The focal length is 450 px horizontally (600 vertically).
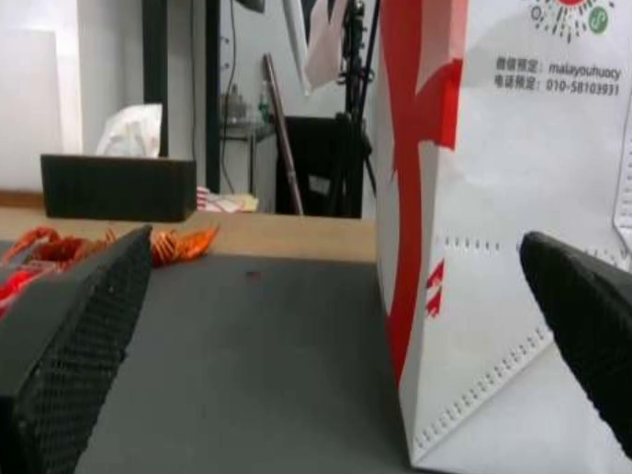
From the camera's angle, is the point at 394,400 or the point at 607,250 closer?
the point at 607,250

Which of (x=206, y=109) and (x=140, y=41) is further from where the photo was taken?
(x=206, y=109)

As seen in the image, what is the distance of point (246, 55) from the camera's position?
9.221 ft

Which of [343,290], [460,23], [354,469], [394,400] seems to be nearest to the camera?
[460,23]

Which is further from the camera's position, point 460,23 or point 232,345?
point 232,345

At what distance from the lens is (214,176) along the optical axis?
142.9cm

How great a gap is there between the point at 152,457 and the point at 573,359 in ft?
0.718

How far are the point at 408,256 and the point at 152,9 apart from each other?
82.4 centimetres

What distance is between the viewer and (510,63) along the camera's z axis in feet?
0.676

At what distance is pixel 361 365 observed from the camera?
34.5 cm

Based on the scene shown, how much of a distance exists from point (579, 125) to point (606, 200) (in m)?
0.030

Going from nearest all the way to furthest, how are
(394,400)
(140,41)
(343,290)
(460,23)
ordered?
(460,23) < (394,400) < (343,290) < (140,41)

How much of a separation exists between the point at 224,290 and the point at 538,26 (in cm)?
34.8

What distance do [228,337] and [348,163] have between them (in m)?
1.997

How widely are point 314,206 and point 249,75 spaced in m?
0.753

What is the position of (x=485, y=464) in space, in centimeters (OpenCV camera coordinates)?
(8.7, 8.8, 23.6)

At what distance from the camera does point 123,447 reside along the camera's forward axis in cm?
25.3

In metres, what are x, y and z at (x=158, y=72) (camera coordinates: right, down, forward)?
(-0.330, -0.260, 0.919)

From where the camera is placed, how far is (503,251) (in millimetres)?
219

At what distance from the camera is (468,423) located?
23.4 centimetres

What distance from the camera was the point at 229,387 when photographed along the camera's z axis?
0.310 m

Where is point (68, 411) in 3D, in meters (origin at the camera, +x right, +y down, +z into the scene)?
(-0.046, 0.024, 0.082)

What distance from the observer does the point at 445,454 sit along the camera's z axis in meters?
0.237
